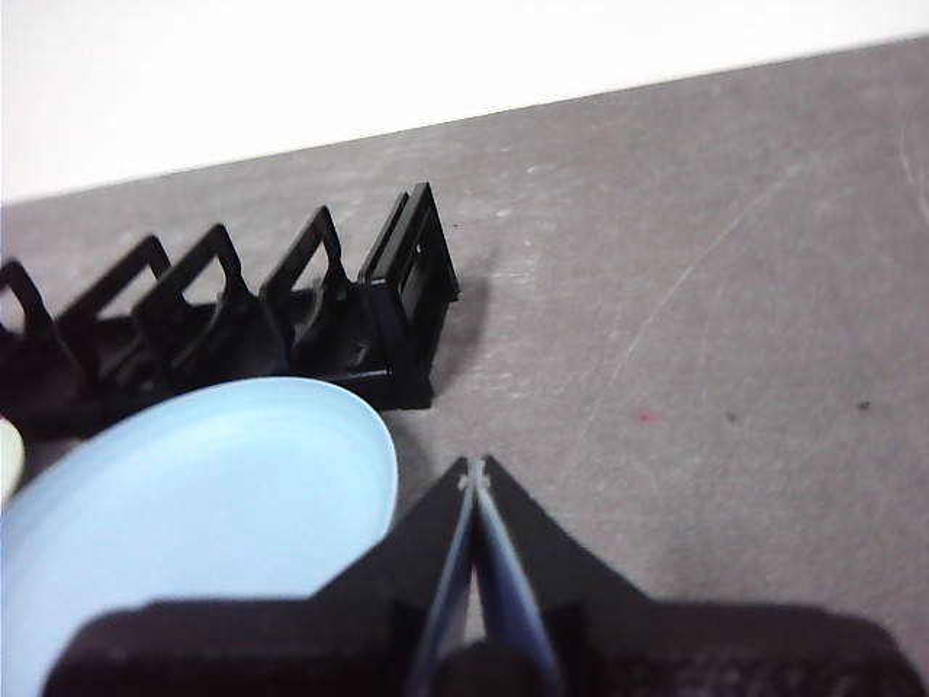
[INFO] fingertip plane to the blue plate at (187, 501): 16.9 centimetres
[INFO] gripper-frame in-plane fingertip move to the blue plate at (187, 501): Left by 14.2 centimetres / down by 11.5 centimetres
